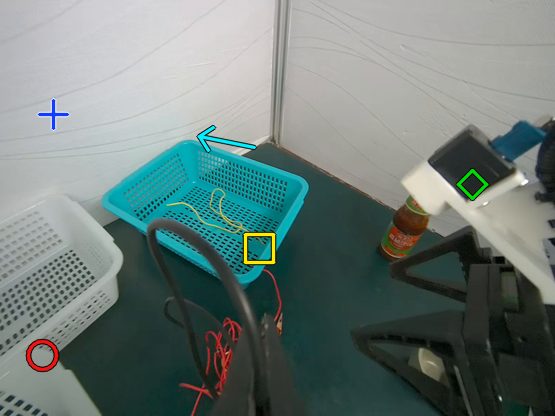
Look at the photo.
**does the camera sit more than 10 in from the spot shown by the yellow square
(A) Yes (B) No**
(A) Yes

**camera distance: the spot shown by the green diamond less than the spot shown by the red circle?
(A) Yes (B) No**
(A) Yes

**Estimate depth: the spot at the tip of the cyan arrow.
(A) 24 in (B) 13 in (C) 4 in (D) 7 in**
(A) 24 in

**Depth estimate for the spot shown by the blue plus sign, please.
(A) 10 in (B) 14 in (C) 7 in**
(B) 14 in

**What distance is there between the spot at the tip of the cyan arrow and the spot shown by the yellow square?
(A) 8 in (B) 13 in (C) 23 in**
(B) 13 in

